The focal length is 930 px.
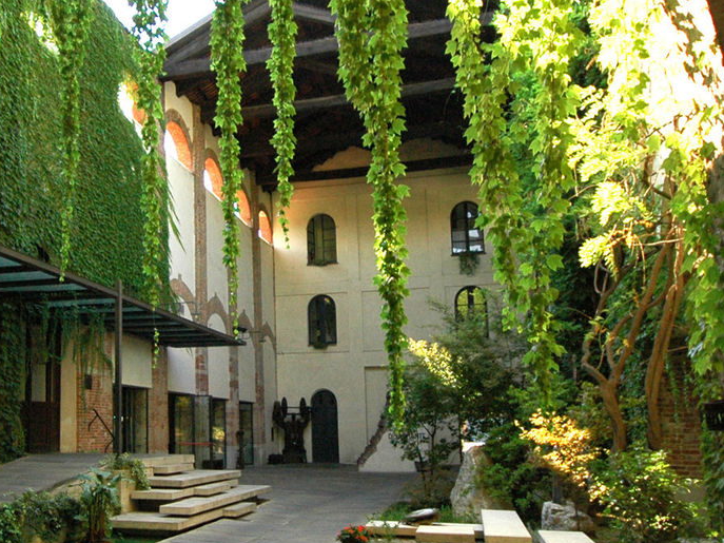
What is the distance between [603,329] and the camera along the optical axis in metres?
10.5

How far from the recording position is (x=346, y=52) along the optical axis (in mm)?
4320

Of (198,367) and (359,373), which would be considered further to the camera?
(359,373)

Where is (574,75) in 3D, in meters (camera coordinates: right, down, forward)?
(3.00, -2.83, 13.70)

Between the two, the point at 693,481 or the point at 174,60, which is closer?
the point at 693,481

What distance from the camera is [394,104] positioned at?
434 centimetres

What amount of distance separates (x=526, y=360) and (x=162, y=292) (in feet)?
5.35

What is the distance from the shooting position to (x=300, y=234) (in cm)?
2600

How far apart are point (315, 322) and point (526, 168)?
12.1 metres

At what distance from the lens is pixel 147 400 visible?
57.5 feet

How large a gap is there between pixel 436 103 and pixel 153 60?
18.2 metres

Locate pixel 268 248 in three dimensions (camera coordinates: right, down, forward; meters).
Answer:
(-2.64, -0.66, 25.84)

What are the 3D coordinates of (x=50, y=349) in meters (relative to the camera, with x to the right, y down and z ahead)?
(-4.69, 1.18, 13.62)

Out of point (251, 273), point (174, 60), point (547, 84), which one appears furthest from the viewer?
point (251, 273)

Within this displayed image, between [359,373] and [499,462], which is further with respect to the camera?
[359,373]

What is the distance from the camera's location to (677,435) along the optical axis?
425 inches

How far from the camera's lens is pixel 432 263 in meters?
25.4

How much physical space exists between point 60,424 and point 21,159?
13.4 ft

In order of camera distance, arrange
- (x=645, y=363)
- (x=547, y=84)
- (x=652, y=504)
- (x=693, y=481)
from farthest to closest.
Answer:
(x=645, y=363)
(x=693, y=481)
(x=652, y=504)
(x=547, y=84)

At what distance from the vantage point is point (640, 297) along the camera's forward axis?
9.27m

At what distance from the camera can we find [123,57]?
15.9 m

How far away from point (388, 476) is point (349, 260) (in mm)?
7554

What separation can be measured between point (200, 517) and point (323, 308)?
1506 cm
